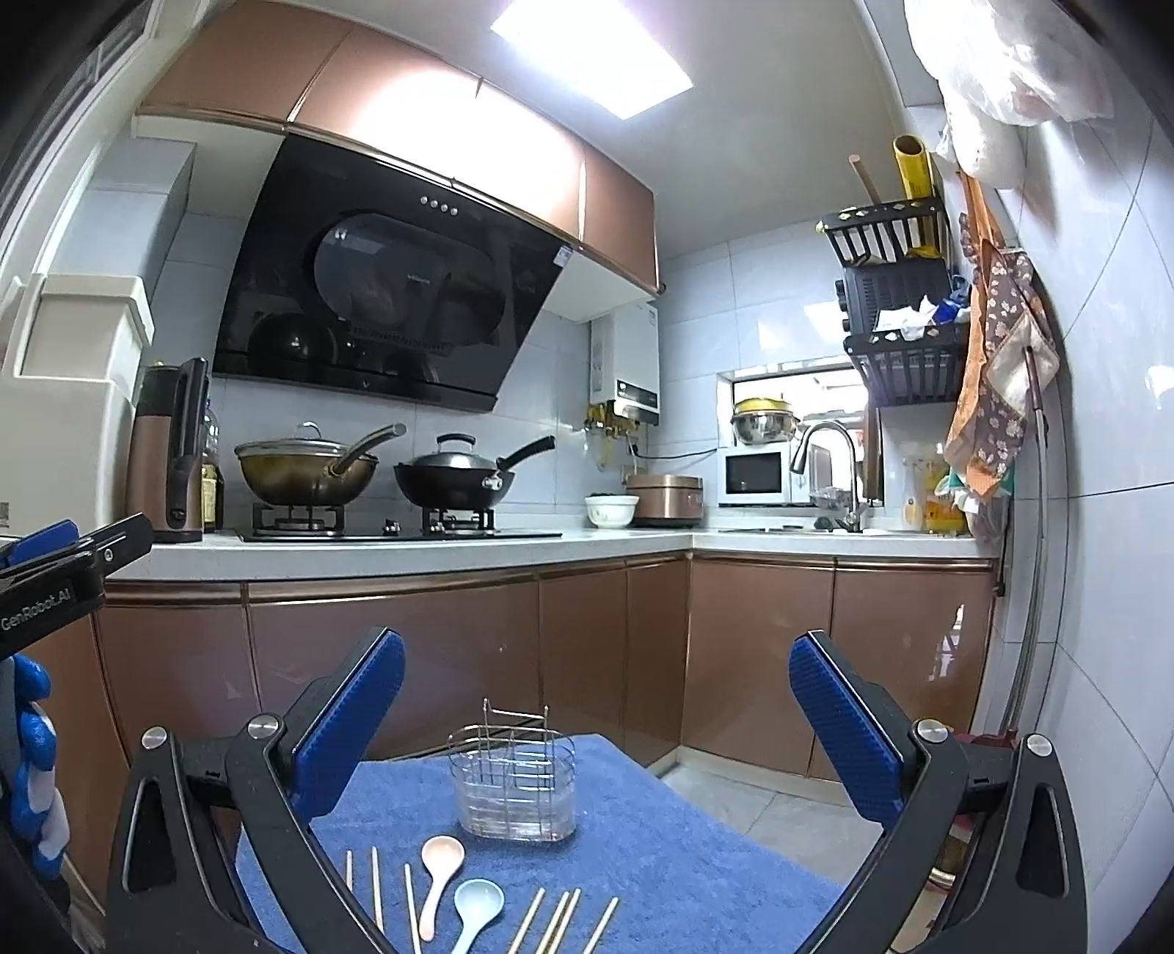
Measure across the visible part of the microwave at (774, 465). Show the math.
True size ≈ 24.7 cm
Endpoints: (774, 443), (775, 505)
Size in pixels = sqrt((775 - 774)^2 + (505 - 443)^2) = 62 px
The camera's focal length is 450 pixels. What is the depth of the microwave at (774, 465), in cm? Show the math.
Depth = focal length * true size / size in pixels = 450 * 24.7 / 62 = 179.3 cm
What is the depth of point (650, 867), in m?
0.386
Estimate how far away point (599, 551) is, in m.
1.040
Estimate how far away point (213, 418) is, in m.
0.687
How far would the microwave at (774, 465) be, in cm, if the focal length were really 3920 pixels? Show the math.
Depth = focal length * true size / size in pixels = 3920 * 24.7 / 62 = 1561.7 cm
